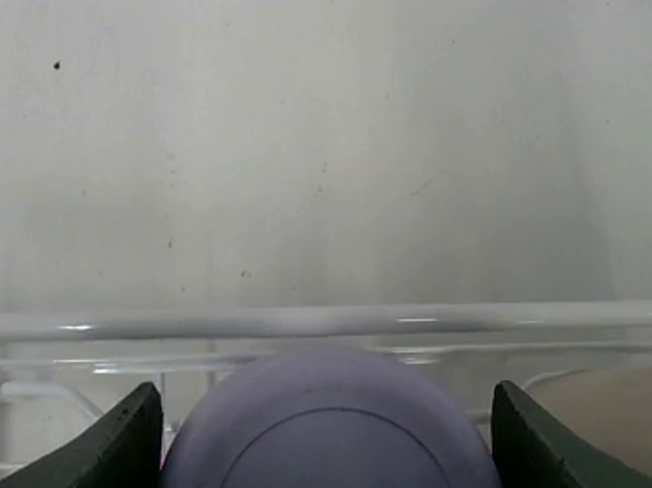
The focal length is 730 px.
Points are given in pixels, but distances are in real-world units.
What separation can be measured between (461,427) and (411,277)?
0.165 m

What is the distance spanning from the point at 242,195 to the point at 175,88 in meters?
0.051

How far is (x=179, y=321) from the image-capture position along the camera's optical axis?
122 millimetres

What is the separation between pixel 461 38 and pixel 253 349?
0.152m

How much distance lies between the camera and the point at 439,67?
0.297 meters

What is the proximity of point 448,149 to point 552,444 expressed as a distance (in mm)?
195

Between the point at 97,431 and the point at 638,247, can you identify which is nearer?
the point at 97,431

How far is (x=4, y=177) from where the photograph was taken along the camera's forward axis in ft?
0.895

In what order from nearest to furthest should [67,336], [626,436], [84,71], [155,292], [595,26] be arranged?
[67,336]
[626,436]
[155,292]
[84,71]
[595,26]

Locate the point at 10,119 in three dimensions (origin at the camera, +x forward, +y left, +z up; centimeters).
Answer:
(27.9, 11.9, 4.6)

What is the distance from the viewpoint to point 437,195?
0.282 metres

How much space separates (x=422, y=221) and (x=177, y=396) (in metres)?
0.111

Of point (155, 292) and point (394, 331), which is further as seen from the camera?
point (155, 292)

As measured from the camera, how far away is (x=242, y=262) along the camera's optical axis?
0.270 meters

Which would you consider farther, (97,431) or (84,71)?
(84,71)

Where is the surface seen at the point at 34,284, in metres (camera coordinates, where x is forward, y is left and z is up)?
(0.262, 0.105, -0.015)

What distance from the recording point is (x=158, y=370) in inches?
10.12

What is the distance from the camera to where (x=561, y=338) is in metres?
0.269

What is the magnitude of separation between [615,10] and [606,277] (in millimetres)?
116

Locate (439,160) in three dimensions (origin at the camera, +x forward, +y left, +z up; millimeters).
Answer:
(286, -44, 32)

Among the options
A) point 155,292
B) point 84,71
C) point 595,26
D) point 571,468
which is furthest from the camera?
point 595,26

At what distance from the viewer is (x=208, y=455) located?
0.105 metres

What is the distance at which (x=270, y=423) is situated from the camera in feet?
0.348
